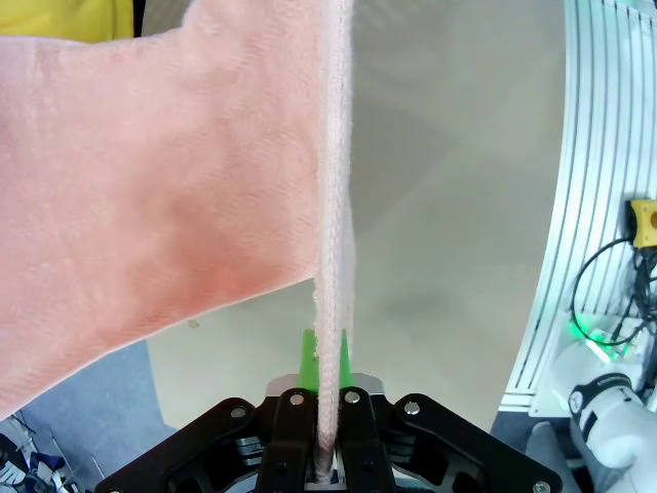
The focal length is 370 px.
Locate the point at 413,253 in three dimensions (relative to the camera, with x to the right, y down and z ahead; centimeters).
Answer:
(10.9, 0.1, 47.0)

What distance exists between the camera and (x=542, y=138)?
399 mm

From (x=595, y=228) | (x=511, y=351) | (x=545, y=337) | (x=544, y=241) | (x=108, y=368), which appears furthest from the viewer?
(x=108, y=368)

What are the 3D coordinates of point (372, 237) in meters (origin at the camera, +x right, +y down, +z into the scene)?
(0.056, -0.019, 0.474)

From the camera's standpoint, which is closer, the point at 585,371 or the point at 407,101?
the point at 407,101

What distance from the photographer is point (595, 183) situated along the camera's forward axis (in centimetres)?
52.1

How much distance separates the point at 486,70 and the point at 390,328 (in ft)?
1.19

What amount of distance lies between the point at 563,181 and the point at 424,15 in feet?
1.18

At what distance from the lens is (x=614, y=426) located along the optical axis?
0.39 meters

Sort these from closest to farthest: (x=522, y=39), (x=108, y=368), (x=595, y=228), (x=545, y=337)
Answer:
(x=522, y=39) < (x=595, y=228) < (x=545, y=337) < (x=108, y=368)

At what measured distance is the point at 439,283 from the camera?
0.47 meters

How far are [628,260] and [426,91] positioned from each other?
20.12 inches

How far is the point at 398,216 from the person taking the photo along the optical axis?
0.46 metres

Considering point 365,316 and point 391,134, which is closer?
point 391,134

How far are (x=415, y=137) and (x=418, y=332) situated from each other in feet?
0.85

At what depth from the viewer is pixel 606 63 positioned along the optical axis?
456 mm

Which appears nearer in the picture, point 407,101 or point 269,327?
point 407,101

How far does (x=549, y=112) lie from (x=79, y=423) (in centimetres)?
308.4

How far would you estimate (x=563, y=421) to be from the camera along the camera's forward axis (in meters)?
1.39

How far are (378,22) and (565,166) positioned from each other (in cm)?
38.7

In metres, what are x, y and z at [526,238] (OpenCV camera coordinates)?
(0.257, -0.018, 0.438)

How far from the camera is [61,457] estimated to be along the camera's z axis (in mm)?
2277

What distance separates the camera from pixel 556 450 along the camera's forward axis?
4.215 ft
